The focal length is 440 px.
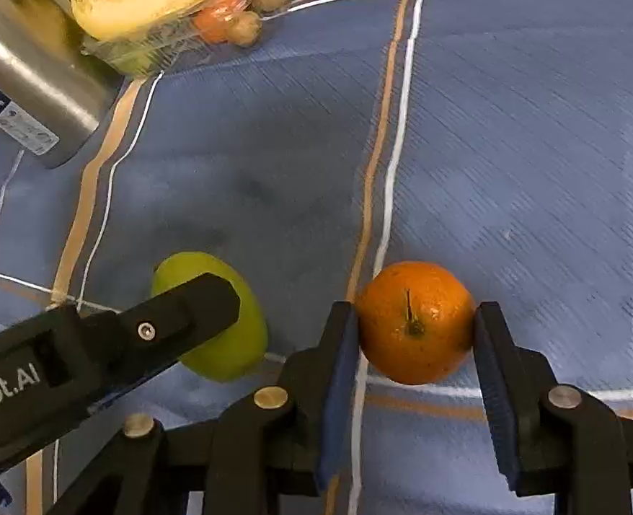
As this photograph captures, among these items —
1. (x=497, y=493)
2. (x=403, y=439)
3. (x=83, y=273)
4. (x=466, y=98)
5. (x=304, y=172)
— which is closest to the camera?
(x=497, y=493)

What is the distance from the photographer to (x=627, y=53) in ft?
0.51

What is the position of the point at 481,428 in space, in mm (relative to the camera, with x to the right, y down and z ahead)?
(56, 64, 143)

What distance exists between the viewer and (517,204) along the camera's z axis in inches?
6.37

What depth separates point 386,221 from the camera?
7.34 inches

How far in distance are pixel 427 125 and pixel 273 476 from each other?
6.56 inches

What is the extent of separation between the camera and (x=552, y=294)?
145 millimetres

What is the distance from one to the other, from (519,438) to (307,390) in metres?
0.04

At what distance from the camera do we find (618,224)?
13.9 centimetres

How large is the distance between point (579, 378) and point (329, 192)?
5.26 inches

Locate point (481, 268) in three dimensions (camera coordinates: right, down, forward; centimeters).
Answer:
(6.3, 0.5, 16.1)

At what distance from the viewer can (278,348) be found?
18.9 cm

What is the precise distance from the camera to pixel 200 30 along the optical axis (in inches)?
10.97

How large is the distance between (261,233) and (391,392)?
0.10m

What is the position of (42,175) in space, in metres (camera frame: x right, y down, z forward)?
(-0.270, -0.066, 0.362)

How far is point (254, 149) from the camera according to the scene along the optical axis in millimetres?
235

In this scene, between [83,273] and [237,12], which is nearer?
[237,12]

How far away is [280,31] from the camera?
0.27 meters

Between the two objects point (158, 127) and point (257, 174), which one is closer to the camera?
point (257, 174)

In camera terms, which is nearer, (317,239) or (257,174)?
(317,239)

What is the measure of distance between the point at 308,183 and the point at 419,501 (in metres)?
0.15

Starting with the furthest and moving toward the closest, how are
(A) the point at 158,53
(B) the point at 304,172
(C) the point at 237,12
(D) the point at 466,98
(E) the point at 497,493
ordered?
1. (A) the point at 158,53
2. (C) the point at 237,12
3. (B) the point at 304,172
4. (D) the point at 466,98
5. (E) the point at 497,493

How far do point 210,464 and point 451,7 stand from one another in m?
0.24
